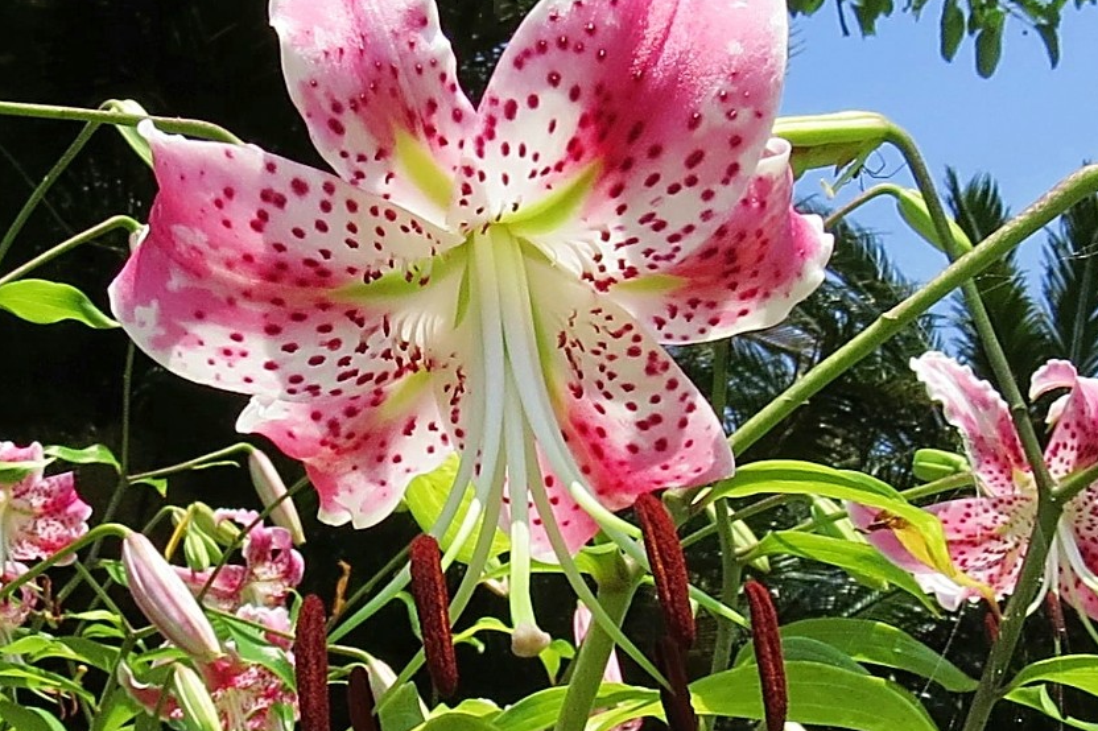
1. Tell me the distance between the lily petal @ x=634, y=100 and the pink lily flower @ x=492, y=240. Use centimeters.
6.2
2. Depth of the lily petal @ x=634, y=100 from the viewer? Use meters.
0.558
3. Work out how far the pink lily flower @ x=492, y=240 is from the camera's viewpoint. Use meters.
0.607
